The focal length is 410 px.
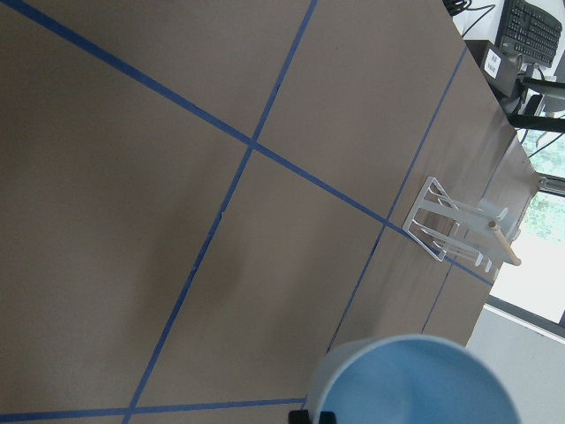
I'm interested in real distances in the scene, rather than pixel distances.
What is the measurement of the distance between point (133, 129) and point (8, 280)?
19.6 centimetres

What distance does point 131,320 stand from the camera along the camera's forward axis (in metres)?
0.510

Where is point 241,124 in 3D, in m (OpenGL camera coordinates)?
(-0.054, 0.117, -0.533)

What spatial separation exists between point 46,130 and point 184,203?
173mm

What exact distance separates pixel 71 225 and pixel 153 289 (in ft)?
0.439

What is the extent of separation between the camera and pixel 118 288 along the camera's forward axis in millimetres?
486

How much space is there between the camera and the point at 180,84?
1.517 feet

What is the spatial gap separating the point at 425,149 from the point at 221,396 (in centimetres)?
61.4

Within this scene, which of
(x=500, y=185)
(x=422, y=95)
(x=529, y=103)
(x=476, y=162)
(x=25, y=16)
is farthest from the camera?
(x=529, y=103)

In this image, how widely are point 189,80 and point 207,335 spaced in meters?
0.355

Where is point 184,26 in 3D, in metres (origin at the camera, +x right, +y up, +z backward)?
(-0.107, 0.204, -0.447)

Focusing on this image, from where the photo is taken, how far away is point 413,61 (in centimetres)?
73.6

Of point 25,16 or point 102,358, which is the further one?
point 102,358

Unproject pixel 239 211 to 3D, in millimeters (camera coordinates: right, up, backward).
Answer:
(-60, 4, -574)

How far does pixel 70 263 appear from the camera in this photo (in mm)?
440

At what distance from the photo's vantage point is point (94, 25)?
1.278 ft

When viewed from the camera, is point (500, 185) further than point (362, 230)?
Yes

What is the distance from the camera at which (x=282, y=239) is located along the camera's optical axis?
648 millimetres

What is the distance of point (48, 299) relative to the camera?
43.6cm

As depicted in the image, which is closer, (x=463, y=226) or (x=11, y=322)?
(x=11, y=322)

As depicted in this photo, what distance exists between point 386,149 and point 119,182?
49.0 centimetres

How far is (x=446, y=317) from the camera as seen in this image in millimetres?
1207

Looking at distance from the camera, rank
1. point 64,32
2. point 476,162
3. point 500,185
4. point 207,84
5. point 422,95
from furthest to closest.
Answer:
point 500,185
point 476,162
point 422,95
point 207,84
point 64,32
